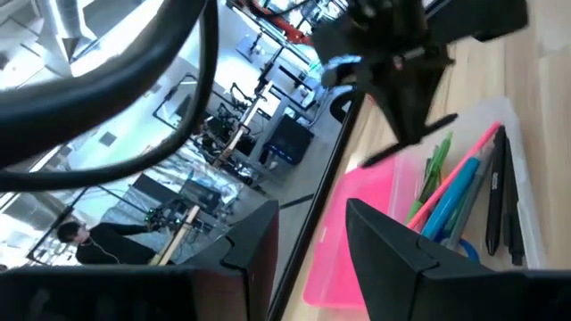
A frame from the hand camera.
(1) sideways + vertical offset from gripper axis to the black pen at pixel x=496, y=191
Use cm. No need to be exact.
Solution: It's 18 centimetres right and 6 centimetres down.
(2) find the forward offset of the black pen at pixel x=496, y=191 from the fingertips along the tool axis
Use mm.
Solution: The black pen at pixel x=496, y=191 is 143 millimetres ahead.
